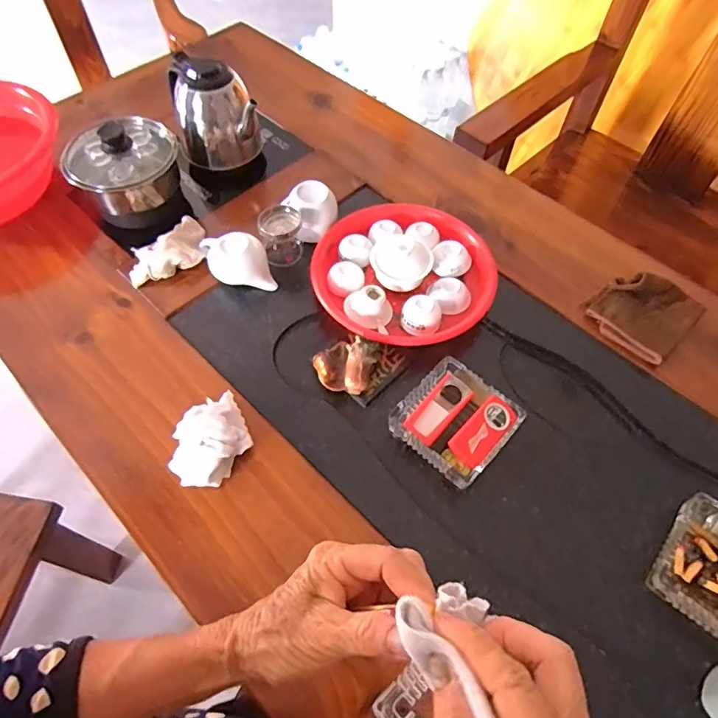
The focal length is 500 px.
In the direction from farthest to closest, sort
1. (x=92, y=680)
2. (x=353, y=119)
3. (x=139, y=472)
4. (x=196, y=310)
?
(x=353, y=119) → (x=196, y=310) → (x=139, y=472) → (x=92, y=680)

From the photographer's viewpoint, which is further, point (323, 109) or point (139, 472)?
point (323, 109)

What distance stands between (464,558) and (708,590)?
24.8cm

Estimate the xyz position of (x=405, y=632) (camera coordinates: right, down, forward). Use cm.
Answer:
(2.2, 13.2, 24.1)

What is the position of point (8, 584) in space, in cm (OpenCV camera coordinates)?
(-56.8, 36.5, 80.8)

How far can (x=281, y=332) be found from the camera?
69.1 centimetres

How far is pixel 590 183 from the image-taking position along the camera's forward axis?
158.4cm

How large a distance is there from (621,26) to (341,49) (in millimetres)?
1248

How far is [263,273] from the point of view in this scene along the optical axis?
2.318ft

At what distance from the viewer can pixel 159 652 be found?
28.8 centimetres

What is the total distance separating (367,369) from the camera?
2.052 feet

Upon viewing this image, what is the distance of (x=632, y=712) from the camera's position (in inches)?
18.54

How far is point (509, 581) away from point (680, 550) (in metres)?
0.185

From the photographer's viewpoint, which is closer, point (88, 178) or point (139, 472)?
point (139, 472)

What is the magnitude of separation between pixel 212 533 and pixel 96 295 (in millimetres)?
389

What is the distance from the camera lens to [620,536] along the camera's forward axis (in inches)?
21.74

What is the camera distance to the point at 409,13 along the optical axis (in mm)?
2066

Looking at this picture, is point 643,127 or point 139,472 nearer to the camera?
point 139,472

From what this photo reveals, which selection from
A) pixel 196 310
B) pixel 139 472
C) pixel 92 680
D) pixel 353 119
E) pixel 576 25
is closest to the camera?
pixel 92 680

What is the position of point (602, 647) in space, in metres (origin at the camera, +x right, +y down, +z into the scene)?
(0.242, 0.287, 0.496)

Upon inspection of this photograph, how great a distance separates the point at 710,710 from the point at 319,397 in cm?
49.7

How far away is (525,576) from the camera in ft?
1.723

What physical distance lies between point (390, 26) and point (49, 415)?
215.3cm
